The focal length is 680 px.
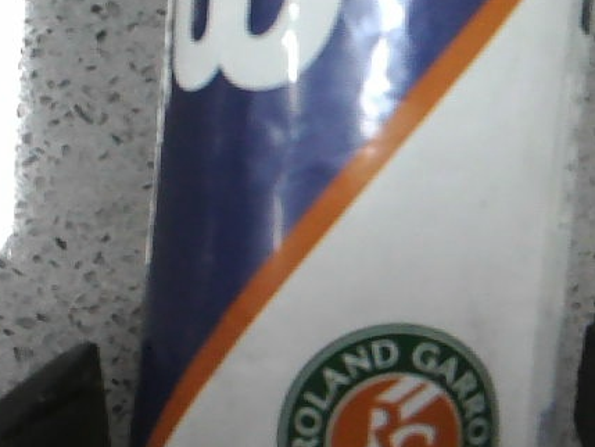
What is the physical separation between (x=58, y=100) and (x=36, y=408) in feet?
0.240

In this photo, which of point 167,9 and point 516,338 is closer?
point 516,338

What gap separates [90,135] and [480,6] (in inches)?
3.57

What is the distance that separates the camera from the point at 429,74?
0.086 m

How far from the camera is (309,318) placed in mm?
87

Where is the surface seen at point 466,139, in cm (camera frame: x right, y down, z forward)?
(2.2, -1.1, 8.7)

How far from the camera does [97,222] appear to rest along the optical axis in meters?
0.148

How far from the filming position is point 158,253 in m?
0.103

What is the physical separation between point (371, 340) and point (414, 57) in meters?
0.036

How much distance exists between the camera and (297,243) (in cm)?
8.7

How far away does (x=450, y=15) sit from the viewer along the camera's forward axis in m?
0.085

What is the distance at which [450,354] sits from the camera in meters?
0.089

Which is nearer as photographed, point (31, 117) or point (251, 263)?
point (251, 263)

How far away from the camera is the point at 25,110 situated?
0.470 feet

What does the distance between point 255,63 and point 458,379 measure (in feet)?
0.162

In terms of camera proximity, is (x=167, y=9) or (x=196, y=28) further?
(x=167, y=9)

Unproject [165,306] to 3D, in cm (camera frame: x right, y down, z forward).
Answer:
(-1.9, 1.2, 9.9)

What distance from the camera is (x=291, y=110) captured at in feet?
0.286

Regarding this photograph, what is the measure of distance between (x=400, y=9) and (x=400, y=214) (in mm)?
26

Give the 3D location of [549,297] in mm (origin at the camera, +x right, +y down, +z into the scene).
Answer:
(37, 11, 99)

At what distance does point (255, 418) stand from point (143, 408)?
22 mm
